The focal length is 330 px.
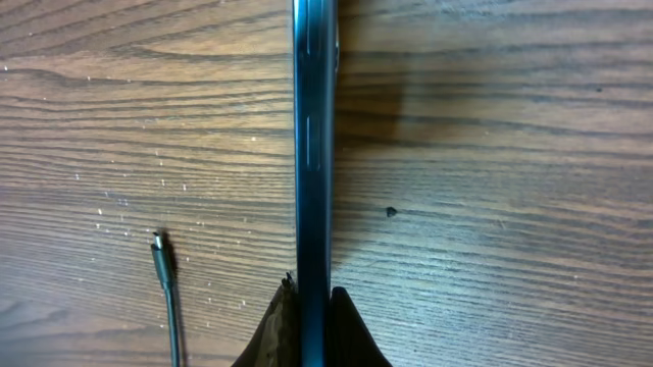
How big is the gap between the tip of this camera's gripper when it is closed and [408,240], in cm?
6.0

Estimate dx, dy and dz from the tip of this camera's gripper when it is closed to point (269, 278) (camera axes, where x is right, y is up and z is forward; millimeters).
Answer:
(-27, -15, 75)

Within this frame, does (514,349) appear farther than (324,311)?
Yes

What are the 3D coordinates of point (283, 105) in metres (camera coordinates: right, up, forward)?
(-0.017, 0.032, 0.138)

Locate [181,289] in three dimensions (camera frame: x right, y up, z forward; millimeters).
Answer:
(-82, -62, 191)

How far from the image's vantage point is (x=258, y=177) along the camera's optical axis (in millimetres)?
152

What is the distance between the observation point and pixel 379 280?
152mm

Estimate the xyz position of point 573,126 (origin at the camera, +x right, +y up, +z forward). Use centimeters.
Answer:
(8.5, 1.9, 11.1)

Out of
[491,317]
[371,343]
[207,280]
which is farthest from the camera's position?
[207,280]

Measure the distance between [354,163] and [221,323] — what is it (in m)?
0.127

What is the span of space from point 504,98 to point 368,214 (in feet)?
0.221

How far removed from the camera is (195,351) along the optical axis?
20.5 centimetres

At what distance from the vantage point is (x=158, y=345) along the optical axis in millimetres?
214

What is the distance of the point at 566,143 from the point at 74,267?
273mm

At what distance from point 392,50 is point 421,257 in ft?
0.279

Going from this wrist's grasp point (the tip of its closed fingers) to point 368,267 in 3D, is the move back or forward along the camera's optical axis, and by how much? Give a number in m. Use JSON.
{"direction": "forward", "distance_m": 0.056}

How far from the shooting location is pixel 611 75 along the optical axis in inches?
4.08

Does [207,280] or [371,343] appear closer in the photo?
[371,343]

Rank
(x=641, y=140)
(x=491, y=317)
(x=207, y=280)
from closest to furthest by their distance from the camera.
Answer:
(x=641, y=140), (x=491, y=317), (x=207, y=280)

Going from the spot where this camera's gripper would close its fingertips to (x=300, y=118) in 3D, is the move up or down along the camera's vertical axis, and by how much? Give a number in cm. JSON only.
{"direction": "up", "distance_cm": 4.8}

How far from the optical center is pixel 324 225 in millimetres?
72

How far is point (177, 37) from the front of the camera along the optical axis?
0.462 feet

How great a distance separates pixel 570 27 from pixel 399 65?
53 mm

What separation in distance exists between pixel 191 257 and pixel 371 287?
3.88 inches

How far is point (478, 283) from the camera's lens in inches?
5.45

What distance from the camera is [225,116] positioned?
14.7cm
